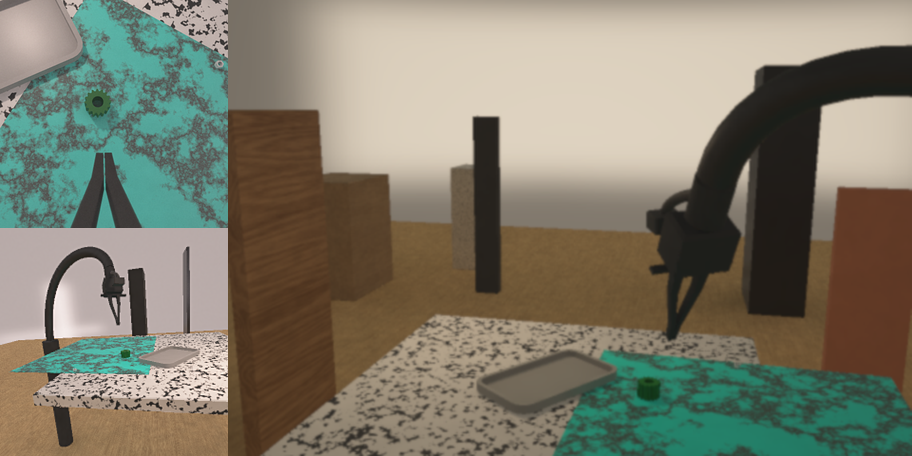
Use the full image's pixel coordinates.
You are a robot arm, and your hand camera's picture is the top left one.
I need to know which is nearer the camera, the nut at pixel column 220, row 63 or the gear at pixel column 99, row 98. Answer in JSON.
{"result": "gear"}
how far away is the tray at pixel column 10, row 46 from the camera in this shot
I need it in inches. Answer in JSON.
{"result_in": 9.6}
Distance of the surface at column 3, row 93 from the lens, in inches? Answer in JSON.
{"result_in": 9.3}
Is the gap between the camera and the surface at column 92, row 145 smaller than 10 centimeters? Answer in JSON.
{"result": false}
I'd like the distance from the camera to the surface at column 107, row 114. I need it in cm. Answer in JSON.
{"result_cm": 24.8}
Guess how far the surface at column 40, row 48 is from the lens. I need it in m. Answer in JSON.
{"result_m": 0.248}
